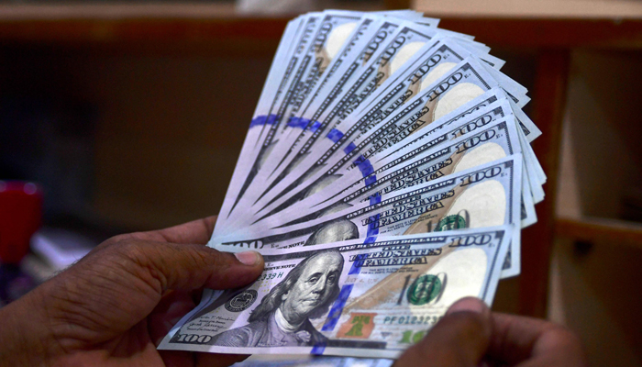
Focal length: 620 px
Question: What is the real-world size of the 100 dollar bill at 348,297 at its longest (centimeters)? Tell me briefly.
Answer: Looks like 16.2 centimetres.

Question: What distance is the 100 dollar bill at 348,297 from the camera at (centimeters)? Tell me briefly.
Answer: Depth: 28.2 centimetres.

